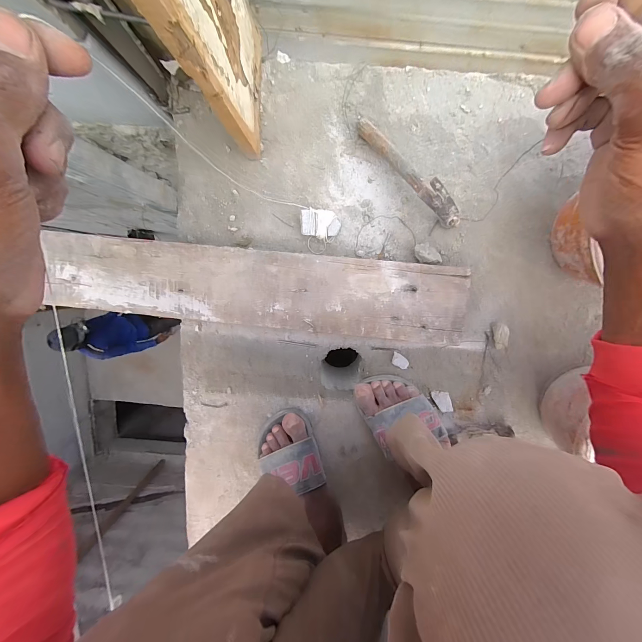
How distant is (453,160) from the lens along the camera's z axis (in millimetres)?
467

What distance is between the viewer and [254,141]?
44.0cm

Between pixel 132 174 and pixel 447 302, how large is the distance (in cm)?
46.7

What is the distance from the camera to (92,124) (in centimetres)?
56.2

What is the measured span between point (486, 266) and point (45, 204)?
52.8 centimetres

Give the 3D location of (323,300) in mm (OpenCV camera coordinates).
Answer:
(3, -30, 449)

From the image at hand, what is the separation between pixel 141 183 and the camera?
0.409m

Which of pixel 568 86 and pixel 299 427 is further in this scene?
pixel 299 427

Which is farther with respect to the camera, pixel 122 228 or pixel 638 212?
pixel 122 228

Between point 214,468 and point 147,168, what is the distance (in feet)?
2.521

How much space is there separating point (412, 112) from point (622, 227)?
378 millimetres

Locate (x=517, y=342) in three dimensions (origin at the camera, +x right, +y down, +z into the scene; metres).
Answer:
(0.331, 0.035, 0.501)

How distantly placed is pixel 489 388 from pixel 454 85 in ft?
1.589

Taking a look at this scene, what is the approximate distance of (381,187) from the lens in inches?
18.80

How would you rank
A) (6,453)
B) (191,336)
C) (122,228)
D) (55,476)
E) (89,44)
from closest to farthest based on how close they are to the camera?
(6,453) < (55,476) < (89,44) < (191,336) < (122,228)

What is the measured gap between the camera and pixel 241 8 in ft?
1.193

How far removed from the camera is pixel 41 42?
13.2cm

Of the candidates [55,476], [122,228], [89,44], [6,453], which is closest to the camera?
[6,453]

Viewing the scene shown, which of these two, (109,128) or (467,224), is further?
(109,128)

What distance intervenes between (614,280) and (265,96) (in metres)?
0.506

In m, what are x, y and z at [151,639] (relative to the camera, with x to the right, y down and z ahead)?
(-0.090, 0.170, 0.158)

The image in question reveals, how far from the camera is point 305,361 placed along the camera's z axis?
1.724 ft

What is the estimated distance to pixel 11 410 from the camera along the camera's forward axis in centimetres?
16.7
